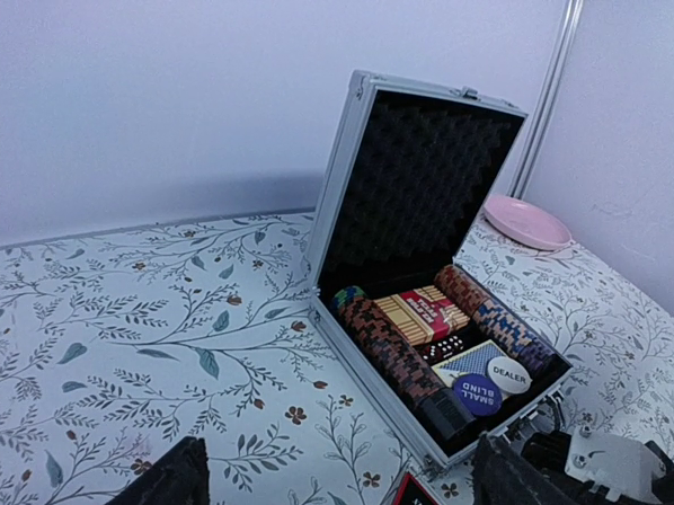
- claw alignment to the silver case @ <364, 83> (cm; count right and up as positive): (+1.6, +9.5)
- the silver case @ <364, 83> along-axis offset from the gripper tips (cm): 22.0
